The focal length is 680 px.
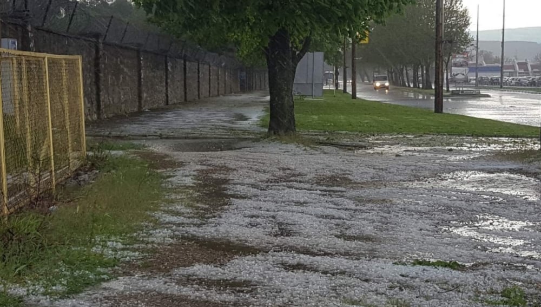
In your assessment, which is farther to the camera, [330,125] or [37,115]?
[330,125]

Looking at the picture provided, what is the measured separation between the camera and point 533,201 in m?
8.84

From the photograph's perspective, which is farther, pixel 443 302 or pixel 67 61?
pixel 67 61

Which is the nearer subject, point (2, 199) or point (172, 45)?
point (2, 199)

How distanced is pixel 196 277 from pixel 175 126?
51.4 ft

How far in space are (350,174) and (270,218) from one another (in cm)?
372

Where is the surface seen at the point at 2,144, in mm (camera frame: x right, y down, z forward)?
(-2508, -86, 6383)

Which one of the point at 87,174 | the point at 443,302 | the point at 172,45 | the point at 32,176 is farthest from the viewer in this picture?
the point at 172,45

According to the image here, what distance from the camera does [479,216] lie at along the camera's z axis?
312 inches

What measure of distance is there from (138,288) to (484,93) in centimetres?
5777

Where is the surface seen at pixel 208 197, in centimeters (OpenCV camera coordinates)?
(-80, 57, 880)

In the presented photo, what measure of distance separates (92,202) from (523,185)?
6.20 m

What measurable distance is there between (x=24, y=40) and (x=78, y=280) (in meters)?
12.9

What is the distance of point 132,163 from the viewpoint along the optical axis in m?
11.2

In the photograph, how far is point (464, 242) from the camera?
6.65 meters

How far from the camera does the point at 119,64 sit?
25953 millimetres

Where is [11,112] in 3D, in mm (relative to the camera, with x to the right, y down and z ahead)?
(-2858, -448, 7531)

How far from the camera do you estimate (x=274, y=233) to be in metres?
6.94

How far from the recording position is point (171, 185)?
9.57m

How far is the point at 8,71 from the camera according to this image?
7.25m

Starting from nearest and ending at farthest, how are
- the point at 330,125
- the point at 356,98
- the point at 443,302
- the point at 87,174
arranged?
the point at 443,302 → the point at 87,174 → the point at 330,125 → the point at 356,98

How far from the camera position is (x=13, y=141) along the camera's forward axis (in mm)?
7324

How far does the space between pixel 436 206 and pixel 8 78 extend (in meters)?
5.22
